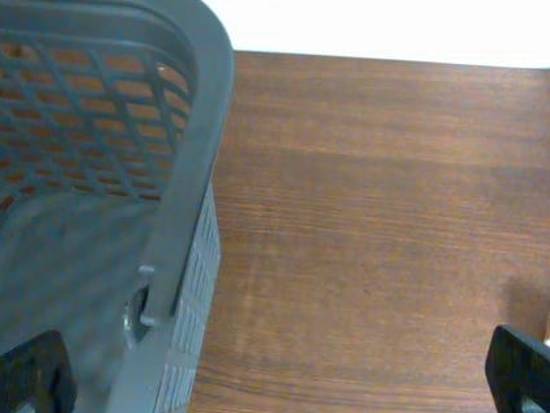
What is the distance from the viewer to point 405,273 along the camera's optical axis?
0.441 m

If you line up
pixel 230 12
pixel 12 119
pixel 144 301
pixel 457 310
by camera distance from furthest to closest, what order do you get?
pixel 230 12 → pixel 457 310 → pixel 12 119 → pixel 144 301

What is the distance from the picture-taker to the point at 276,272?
1.467 feet

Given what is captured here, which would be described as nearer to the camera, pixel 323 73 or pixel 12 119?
pixel 12 119

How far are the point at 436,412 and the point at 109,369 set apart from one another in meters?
0.309

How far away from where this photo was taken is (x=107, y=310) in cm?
42.8

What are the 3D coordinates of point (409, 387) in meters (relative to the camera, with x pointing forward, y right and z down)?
(0.397, 0.127, 0.170)

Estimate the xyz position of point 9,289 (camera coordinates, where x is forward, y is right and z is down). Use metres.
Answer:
(0.438, -0.273, 0.085)

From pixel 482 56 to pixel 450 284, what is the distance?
0.303m

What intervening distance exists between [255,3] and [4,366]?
50.4 cm

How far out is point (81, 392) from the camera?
39.7 centimetres

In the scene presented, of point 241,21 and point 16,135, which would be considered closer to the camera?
point 16,135

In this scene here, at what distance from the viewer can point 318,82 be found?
545 mm

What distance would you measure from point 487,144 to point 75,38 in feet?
1.468

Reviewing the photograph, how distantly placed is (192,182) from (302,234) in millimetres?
298

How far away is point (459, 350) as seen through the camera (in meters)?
0.407

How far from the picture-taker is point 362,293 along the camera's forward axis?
0.434m

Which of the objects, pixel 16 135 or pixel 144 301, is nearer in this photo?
pixel 144 301

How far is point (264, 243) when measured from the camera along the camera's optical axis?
46.0 cm

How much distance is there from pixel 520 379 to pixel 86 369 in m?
0.416

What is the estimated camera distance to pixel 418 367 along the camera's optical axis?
403mm

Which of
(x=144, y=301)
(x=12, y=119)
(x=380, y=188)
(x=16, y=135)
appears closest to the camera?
(x=144, y=301)

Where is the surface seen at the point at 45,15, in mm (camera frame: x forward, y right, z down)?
(234, -128, -106)
